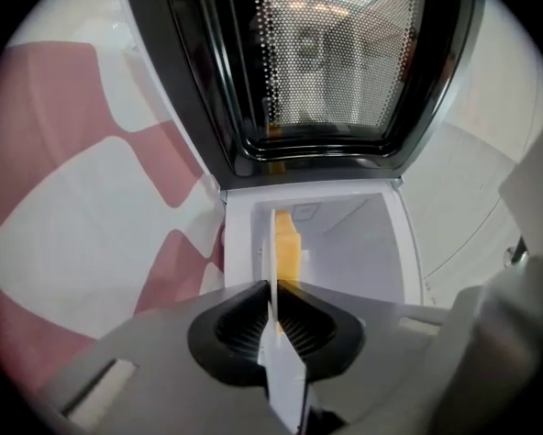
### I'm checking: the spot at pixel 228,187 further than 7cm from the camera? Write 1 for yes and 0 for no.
1

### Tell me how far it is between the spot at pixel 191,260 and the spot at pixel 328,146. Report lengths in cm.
16.4cm

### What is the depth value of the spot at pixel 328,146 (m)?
0.115m

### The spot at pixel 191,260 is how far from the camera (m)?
0.112m

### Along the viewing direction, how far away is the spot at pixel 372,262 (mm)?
179mm

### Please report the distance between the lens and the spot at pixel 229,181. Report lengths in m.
0.140m

